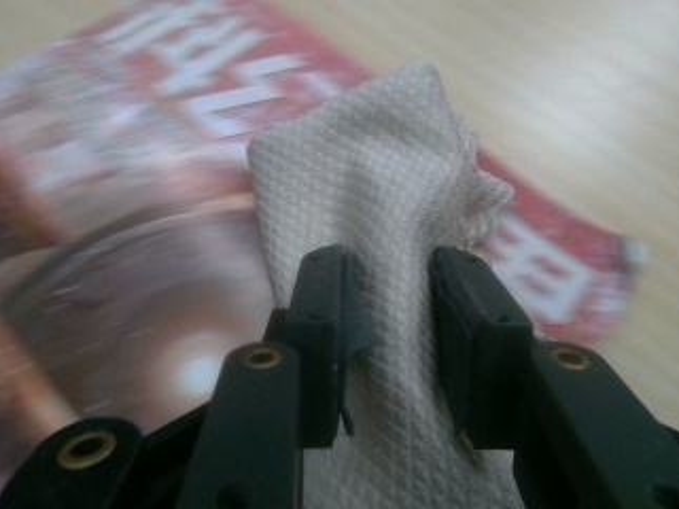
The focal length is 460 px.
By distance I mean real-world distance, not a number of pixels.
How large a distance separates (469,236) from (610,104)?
0.329ft

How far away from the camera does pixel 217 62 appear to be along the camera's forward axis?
152mm

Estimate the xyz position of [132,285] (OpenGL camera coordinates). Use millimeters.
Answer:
(-52, -8, -115)

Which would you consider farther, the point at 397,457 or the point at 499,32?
the point at 499,32

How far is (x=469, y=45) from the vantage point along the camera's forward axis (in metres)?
0.175

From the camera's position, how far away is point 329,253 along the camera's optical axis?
9.3 cm

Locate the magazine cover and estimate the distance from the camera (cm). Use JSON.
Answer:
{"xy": [56, 213], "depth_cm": 12.3}

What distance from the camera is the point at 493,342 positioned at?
0.069m

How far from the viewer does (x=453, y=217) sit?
0.325 feet

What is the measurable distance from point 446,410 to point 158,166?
0.334 feet

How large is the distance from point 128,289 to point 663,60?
210 mm

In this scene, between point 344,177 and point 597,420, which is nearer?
point 597,420

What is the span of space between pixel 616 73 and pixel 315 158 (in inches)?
5.55

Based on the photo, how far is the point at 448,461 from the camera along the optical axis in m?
0.077

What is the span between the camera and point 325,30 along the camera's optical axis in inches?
6.80

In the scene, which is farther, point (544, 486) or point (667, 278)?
point (667, 278)

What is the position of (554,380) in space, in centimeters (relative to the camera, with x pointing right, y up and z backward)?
(2.9, -1.7, -6.2)

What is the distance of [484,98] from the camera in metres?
0.163
